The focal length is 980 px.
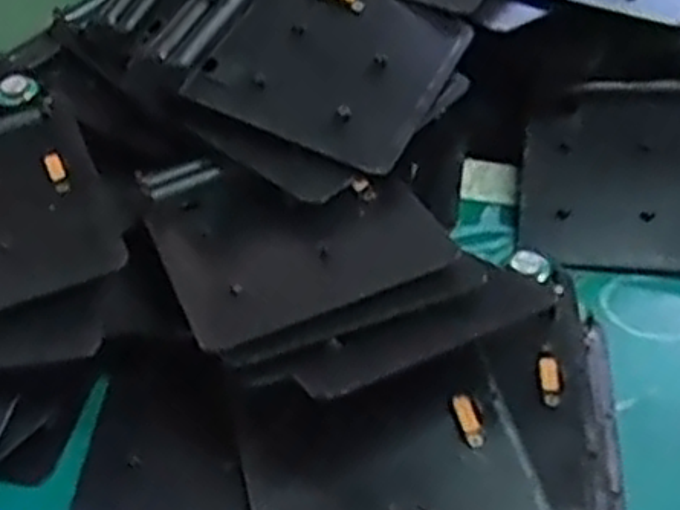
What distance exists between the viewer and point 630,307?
0.497 meters

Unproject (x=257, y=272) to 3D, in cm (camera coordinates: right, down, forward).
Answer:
(-3.5, 0.7, 40.8)

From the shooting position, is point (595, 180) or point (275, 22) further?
point (595, 180)

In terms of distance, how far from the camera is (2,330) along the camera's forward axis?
401 mm

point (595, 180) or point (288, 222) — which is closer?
point (288, 222)

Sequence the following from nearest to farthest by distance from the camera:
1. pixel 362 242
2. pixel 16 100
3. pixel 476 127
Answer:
pixel 362 242, pixel 16 100, pixel 476 127

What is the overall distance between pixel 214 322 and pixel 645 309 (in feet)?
0.737

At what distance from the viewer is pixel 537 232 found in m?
0.530

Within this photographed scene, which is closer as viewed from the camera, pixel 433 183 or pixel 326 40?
pixel 326 40

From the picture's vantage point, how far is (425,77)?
468mm

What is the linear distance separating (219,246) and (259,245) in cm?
1.9

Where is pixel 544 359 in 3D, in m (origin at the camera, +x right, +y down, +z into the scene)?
(0.087, 0.045, 0.428)

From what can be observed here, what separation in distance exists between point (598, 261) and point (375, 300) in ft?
0.575

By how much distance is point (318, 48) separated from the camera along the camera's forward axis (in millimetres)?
469

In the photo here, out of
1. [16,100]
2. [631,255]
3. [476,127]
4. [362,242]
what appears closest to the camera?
[362,242]

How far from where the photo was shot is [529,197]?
540mm

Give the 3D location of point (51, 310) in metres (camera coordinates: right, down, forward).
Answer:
(-0.123, 0.024, 0.406)

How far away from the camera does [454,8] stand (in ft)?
1.610

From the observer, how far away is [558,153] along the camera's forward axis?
54.9 centimetres

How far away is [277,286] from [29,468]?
0.138 m

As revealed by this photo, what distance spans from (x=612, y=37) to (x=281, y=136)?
0.204m

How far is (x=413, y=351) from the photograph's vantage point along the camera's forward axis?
0.382 meters

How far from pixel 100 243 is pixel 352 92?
0.438ft
